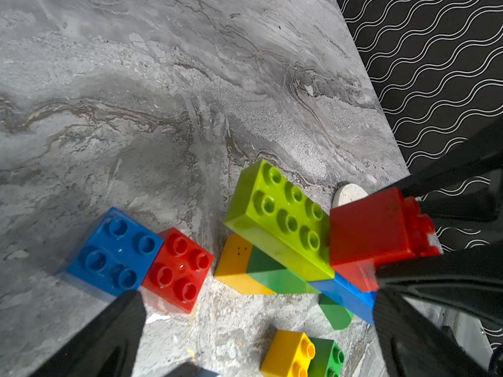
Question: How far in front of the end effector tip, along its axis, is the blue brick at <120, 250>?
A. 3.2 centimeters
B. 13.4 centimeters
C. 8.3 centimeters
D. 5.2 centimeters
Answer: A

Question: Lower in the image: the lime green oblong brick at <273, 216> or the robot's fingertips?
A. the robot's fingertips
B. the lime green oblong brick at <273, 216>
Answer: A

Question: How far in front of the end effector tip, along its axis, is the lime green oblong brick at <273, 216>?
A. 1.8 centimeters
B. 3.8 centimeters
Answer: B

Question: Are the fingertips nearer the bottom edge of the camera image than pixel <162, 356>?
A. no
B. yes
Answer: A

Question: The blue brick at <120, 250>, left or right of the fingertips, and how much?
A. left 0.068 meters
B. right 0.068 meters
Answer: A

